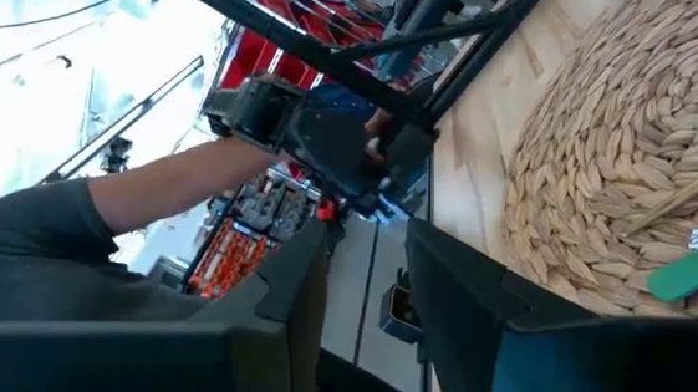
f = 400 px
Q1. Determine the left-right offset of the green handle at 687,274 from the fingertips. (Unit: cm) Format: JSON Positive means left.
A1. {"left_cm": -17.1}

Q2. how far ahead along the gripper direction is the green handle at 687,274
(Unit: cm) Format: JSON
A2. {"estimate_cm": 7.6}

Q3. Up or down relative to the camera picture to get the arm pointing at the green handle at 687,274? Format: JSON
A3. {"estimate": "down"}

